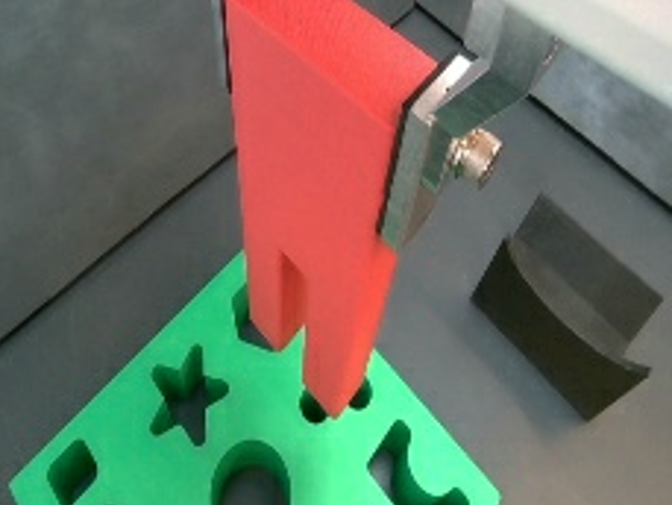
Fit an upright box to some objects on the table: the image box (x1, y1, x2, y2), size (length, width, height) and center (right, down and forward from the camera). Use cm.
1. black curved block: [472, 197, 660, 420]; [11.7, 11.1, 6.3]; [20.4, 1.9, 42.1] cm

